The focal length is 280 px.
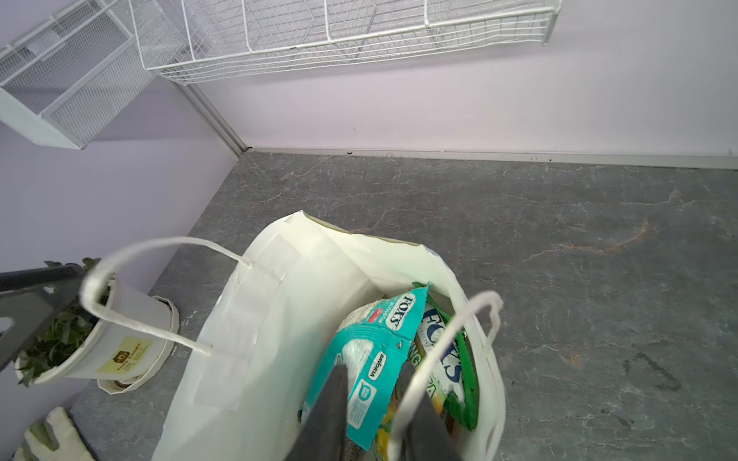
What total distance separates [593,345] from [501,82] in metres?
0.377

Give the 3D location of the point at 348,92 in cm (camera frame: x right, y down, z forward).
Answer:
(-4.2, -26.3, 56.2)

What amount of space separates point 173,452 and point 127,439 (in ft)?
1.443

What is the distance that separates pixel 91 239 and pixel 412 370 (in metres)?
0.751

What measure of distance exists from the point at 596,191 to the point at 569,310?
19.7 cm

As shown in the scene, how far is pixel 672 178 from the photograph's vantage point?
1.360 ft

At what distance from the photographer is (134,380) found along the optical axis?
51.8 cm

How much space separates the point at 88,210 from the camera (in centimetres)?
57.3

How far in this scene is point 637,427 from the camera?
0.995 feet

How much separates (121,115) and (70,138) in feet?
0.764

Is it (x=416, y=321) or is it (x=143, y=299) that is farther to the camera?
(x=143, y=299)

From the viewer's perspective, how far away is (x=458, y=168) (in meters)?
0.544

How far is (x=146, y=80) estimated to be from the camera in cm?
48.3

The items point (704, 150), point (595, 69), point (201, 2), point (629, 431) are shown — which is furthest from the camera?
point (201, 2)

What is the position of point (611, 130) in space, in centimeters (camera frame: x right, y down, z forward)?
(39.7, -15.3, 44.7)

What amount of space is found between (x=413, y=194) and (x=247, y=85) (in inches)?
17.78

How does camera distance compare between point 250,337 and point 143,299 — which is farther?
point 143,299

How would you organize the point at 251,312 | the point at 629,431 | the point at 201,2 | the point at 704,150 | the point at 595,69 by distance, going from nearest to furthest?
the point at 251,312 < the point at 629,431 < the point at 595,69 < the point at 704,150 < the point at 201,2

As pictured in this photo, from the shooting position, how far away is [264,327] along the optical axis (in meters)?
0.263

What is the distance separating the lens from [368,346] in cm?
25.3

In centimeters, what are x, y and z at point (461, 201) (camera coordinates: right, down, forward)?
(16.9, -5.0, 50.5)

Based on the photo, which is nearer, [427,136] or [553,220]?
[553,220]

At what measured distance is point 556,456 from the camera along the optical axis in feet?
1.023
